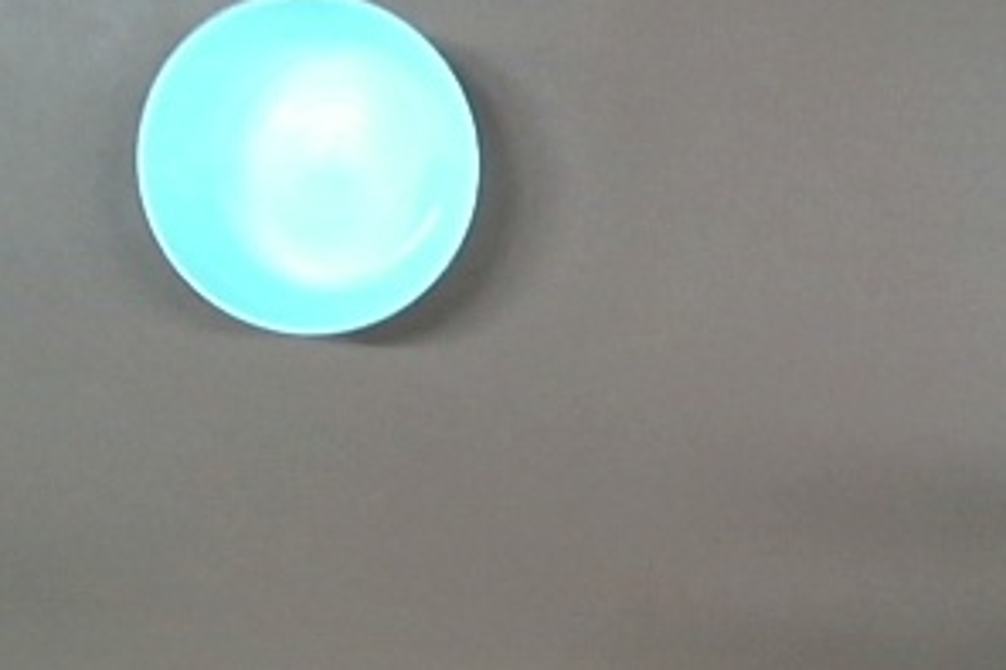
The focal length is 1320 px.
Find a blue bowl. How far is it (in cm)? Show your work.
Position in the image: (307, 144)
Edge pixels: (137, 163), (477, 163)
Apparent span = 477 - 137 = 340 px
Real span ~ 12.1 cm
Distance from the camera = focal length * real span / apparent span = 1320 * 12.1 / 340 = 47.0 cm
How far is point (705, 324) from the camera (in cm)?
51.2
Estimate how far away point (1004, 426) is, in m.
0.517
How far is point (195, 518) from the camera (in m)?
0.513
